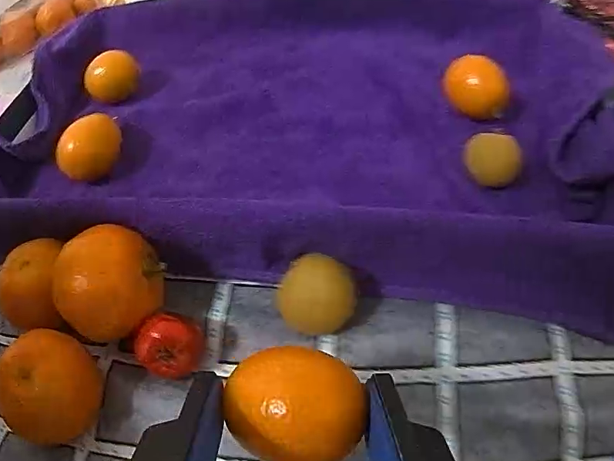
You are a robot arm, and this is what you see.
Is the yellow fruit located at x=316, y=294 too wide to fit in a gripper that opens to 40 mm?
A: Yes
B: No
Answer: B
The purple towel located at x=300, y=143 stays where it is. Does the small red fruit located at x=169, y=345 need to be moved left or right to reach it?
A: left
B: right
Answer: B
Seen from the camera, does the yellow fruit located at x=316, y=294 appear closer or farther than the orange located at x=294, y=407?
A: farther
B: closer
Answer: A
Select farther or closer: relative to the camera, which way must the orange located at x=294, y=407 move to reach the purple towel located at x=300, y=143?
A: closer
B: farther
Answer: B
